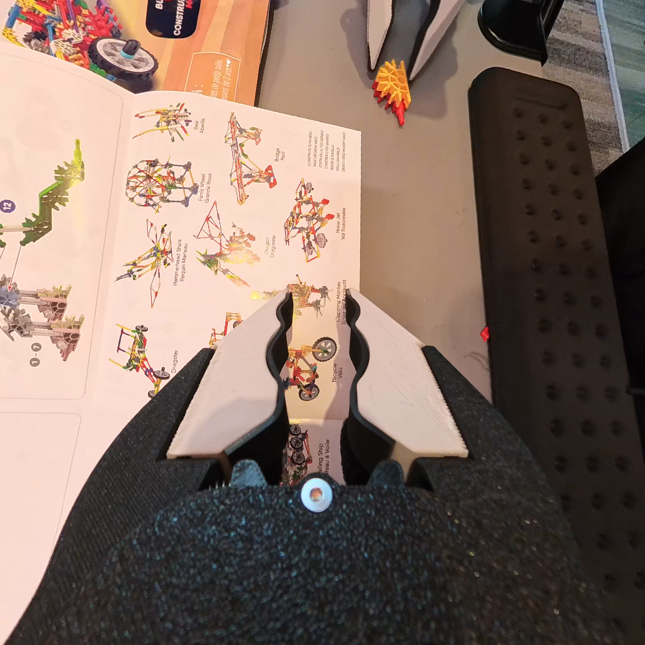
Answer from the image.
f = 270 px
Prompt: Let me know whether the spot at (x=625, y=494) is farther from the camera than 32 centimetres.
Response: no

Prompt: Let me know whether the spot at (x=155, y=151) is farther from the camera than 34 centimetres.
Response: no

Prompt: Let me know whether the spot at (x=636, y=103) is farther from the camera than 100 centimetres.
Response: yes

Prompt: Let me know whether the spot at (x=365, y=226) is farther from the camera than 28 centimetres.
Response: no

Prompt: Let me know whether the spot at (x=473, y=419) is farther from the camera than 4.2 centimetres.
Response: yes

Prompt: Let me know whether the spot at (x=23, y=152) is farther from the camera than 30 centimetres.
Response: no

